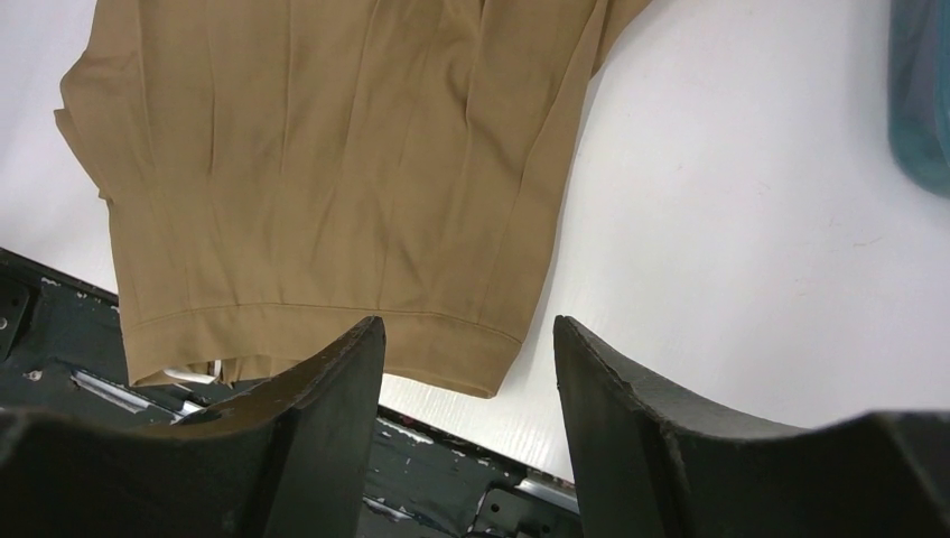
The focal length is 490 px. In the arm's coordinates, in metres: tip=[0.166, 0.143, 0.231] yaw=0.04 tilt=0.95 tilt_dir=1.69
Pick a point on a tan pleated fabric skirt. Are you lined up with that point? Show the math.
Tan pleated fabric skirt: at (322, 142)
Spot straight below the gripper: (500, 310)
Gap right in the picture ≈ -0.134 m
Gap up in the picture ≈ 0.126 m
Picture right, in the arm's axes = (cos(yaw), sin(yaw)) = (cos(0.04), sin(0.04)) = (0.999, 0.040)
Picture up, in the arm's axes = (-sin(yaw), cos(yaw)) = (-0.040, 0.999)
Move = gap right × picture right + gap up × picture up = -0.134 × (0.999, 0.040) + 0.126 × (-0.040, 0.999) = (-0.139, 0.121) m
Target = tip + move = (0.166, 0.143) + (-0.139, 0.121) = (0.027, 0.264) m
Distance to move = √((-0.139)² + 0.121²) = 0.184 m
Lined up (within 0.02 m)? 0.184 ≥ 0.02, so no
